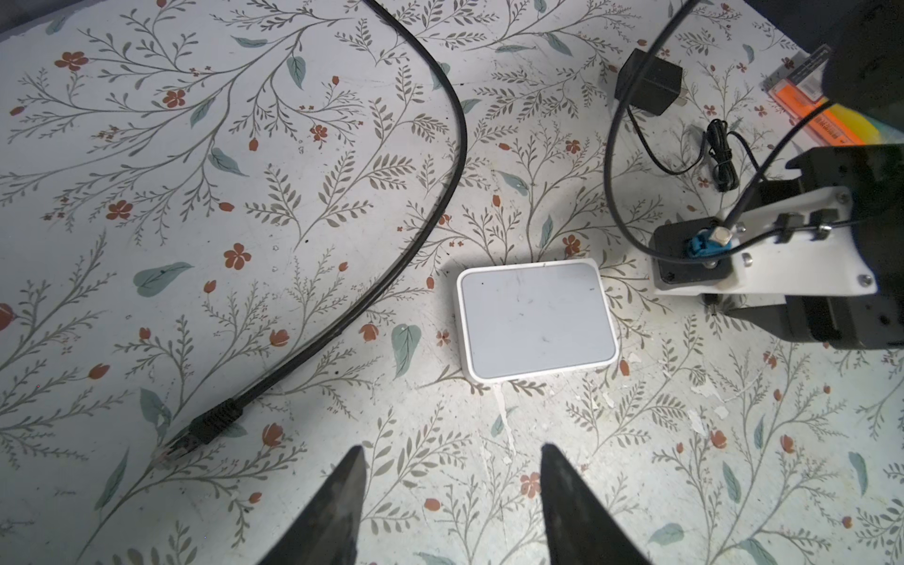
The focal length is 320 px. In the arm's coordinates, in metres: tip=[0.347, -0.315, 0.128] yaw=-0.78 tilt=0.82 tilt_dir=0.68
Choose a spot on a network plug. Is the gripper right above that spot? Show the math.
Network plug: at (215, 423)
Going straight down, the gripper lands at: (427, 434)
Gap right in the image ≈ -0.118 m
Gap up in the image ≈ 0.008 m
Image right, in the arm's axes = (cos(yaw), sin(yaw)) = (cos(-0.78), sin(-0.78)) = (0.711, -0.703)
Image up, in the arm's axes = (-sin(yaw), cos(yaw)) = (0.703, 0.711)
Move = gap right · image right + gap up · image up = -0.118 · (0.711, -0.703) + 0.008 · (0.703, 0.711) = (-0.078, 0.089) m
Goal = tip + move = (0.347, -0.315) + (-0.078, 0.089) = (0.269, -0.226) m
Length of the move = √((-0.078)² + 0.089²) = 0.118 m
Lined up (within 0.02 m)? 0.118 ≥ 0.02, so no
